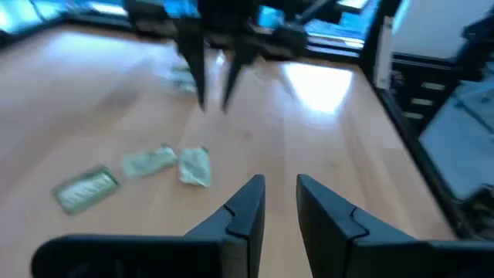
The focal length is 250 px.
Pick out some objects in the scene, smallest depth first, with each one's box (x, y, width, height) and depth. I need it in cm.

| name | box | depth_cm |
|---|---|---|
| green rectangular packet | [52, 166, 67, 49] | 25.5 |
| green rectangular packet | [122, 144, 56, 34] | 29.8 |
| green rectangular packet | [179, 147, 32, 41] | 30.4 |
| black drawer cabinet | [391, 59, 68, 77] | 60.6 |

